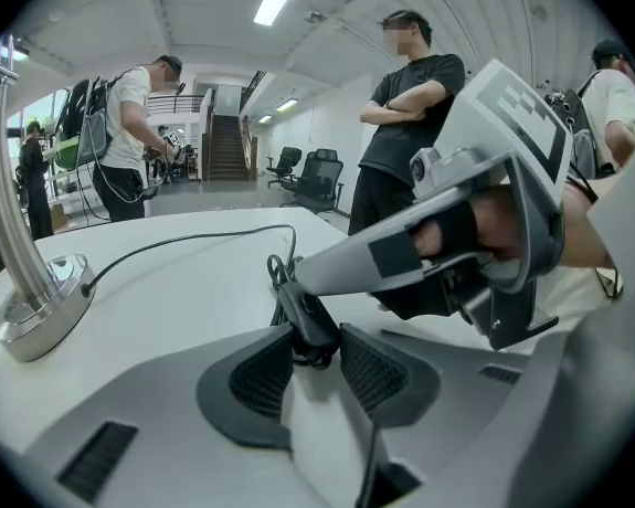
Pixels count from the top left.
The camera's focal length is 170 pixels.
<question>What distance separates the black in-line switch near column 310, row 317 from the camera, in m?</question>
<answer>0.103 m</answer>
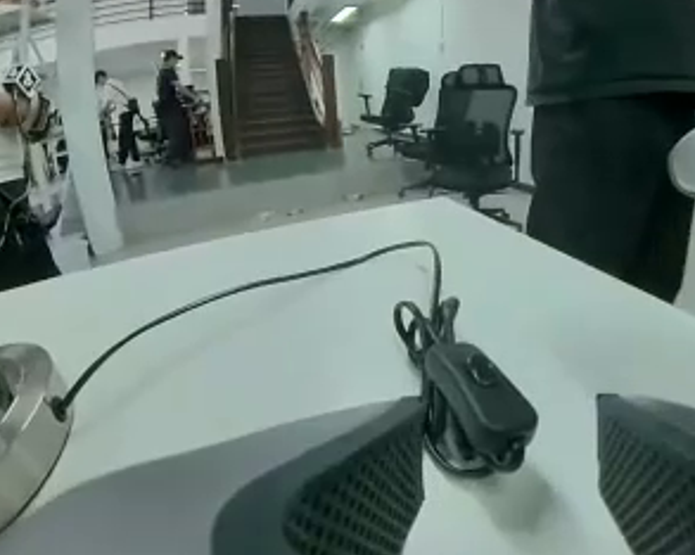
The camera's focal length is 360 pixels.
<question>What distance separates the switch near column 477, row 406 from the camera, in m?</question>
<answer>0.126 m</answer>
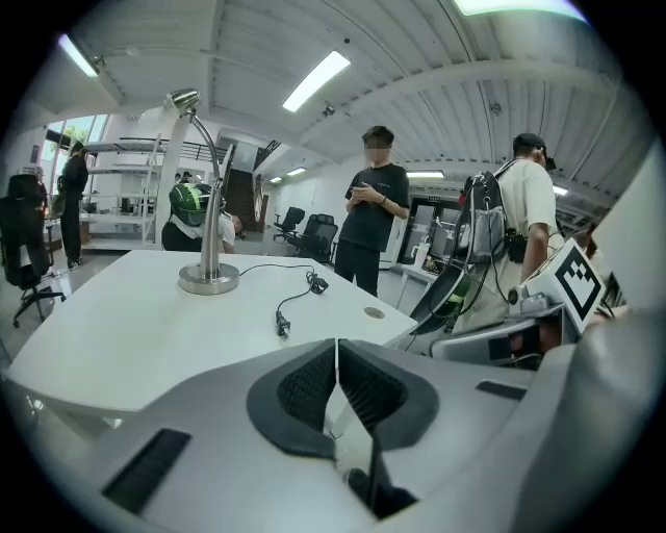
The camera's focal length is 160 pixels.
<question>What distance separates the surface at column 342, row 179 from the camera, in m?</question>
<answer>3.510 m</answer>
